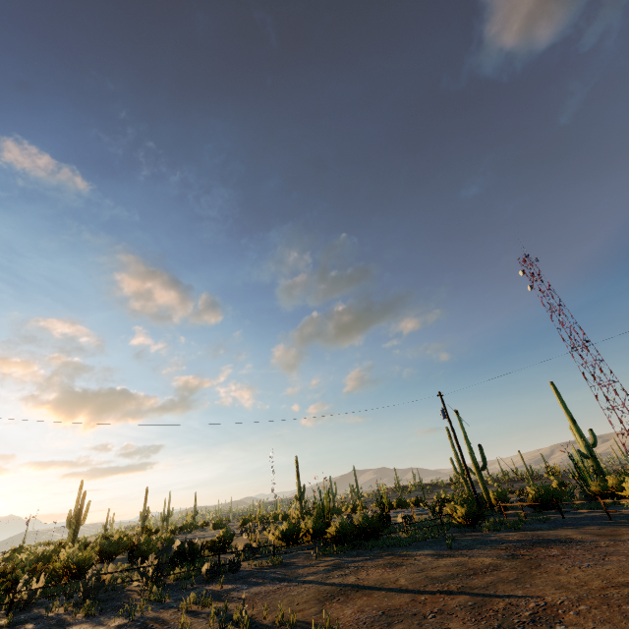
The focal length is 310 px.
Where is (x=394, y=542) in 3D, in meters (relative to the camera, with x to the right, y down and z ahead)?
(4.20, 11.94, 16.50)

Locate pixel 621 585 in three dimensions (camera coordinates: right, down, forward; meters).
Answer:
(6.52, 5.74, 6.67)

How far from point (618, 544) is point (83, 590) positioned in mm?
19380

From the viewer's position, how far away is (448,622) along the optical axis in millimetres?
6164

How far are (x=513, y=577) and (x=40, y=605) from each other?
18.1 m

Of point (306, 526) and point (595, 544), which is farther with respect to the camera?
point (306, 526)

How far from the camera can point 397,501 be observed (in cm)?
5666

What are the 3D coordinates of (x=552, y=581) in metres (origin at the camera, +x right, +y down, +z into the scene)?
(5.80, 6.50, 7.66)

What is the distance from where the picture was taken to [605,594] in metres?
6.23

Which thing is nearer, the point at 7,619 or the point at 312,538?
the point at 7,619

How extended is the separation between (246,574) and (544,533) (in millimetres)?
13979

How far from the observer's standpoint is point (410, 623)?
639 cm

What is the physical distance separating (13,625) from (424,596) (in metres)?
13.7

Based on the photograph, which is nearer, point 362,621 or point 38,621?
point 362,621

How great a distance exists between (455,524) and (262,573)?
13147 millimetres

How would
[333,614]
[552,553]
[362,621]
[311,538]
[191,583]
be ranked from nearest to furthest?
[362,621], [333,614], [552,553], [191,583], [311,538]

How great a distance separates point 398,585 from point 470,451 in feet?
85.4

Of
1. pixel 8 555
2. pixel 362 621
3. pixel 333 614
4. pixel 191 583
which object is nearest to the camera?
pixel 362 621

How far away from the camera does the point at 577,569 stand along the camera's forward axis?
322 inches

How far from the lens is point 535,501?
22.6 meters

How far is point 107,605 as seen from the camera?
11812 mm

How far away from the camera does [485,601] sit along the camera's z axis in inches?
274

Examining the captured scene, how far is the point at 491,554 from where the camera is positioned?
11.6 m
